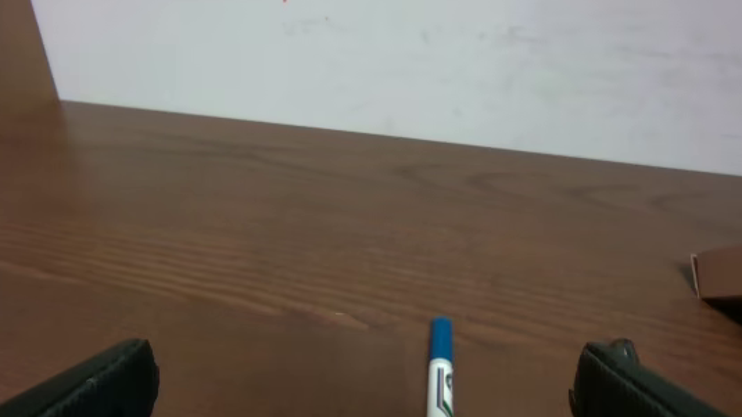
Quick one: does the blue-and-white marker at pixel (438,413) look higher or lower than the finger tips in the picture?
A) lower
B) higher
A

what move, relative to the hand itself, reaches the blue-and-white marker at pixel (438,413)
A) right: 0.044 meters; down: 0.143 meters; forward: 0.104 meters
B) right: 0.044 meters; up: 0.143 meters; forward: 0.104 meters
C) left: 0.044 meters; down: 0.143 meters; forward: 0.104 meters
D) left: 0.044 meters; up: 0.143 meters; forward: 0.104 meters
A

